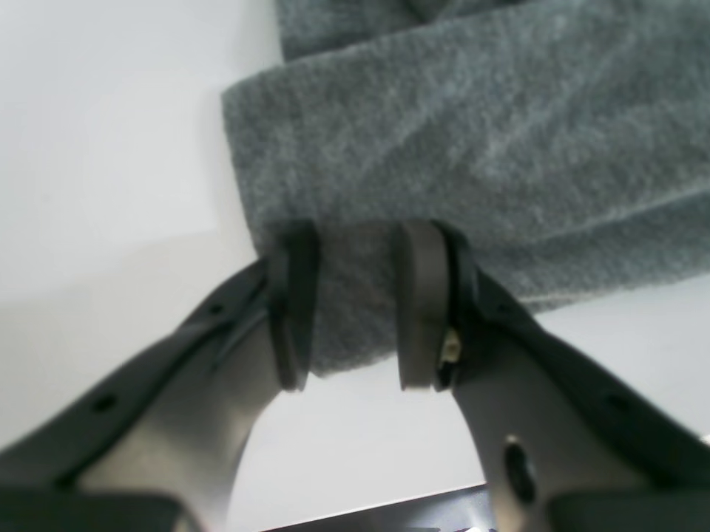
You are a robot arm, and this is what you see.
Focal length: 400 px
closest between point (347, 116) and point (15, 268) = Point (347, 116).
the T-shirt located at (536, 148) z distance from camera = 100 mm.
point (305, 513) distance to camera = 146 mm.
camera-to-point (481, 219) distance = 104 mm.
point (433, 58)-point (319, 408) closer to camera = Point (433, 58).
camera-to-point (687, 264) distance = 108 mm.
Distance (point (319, 408), the T-shirt located at (536, 148)) = 101 mm.
